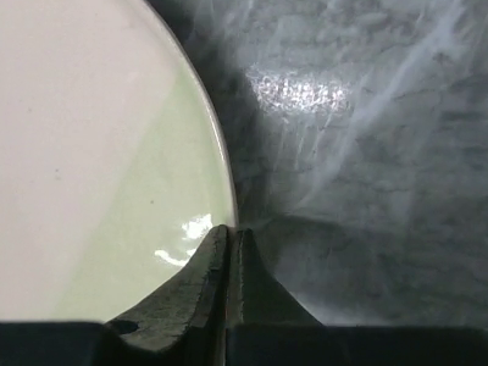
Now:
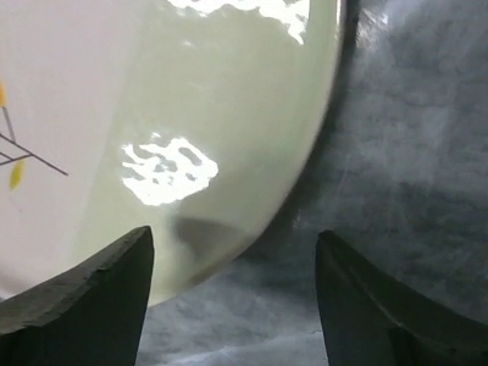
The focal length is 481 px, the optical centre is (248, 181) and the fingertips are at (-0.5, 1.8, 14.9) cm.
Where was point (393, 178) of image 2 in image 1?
[372, 251]
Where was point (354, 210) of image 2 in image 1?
[342, 279]
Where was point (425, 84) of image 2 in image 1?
[389, 174]
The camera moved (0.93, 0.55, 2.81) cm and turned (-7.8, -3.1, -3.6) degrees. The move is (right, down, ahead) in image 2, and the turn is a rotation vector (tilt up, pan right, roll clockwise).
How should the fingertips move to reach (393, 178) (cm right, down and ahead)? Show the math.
In image 1: (372, 251)
Lens distortion: small
Corrected for the turn = (372, 251) rotated by (7.8, 3.1, 3.6) degrees = (396, 194)
Disparity in y = 194 − 178 = 16 px
Pixels from centre = 194 − 181 = 13 px
Depth = (focal length × move down − pixels from centre × move ahead) ÷ disparity = (481 × 0.55 − 13 × 2.81) ÷ 16 = (264.55 − 36.53) ÷ 16 = 228.02 ÷ 16 = 14.3 cm
Right of the camera = (x − centre x) × depth ÷ focal length = (393 − 248) × 14.3 ÷ 481 = 4.3 cm
Down from the camera = (y − centre y) × depth ÷ focal length = (178 − 181) × 14.3 ÷ 481 = -0.1 cm
From the fingertips = (right, down, depth) − fingertips = (4.3, -0.1, 14.3) − (-0.5, 1.8, 14.9) = (4.8, -1.9, -0.6) cm
Between the fingers? maybe
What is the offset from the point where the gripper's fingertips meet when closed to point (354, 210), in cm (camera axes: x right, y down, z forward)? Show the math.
In image 1: (342, 279)
Lens distortion: small
Corrected for the turn = (342, 279) rotated by (7.8, 3.1, 3.6) degrees = (363, 219)
Disparity in x = 363 − 354 = 9 px, too small to triangulate
Estimated depth ≈ 14.6 cm
Right of the camera = (x − centre x) × depth ÷ focal length = (354 − 248) × 14.6 ÷ 481 = 3.2 cm
Down from the camera = (y − centre y) × depth ÷ focal length = (210 − 181) × 14.6 ÷ 481 = 0.9 cm
From the fingertips = (right, down, depth) − fingertips = (3.2, 0.9, 14.6) − (-0.5, 1.8, 14.9) = (3.7, -0.9, -0.3) cm
Between the fingers? maybe
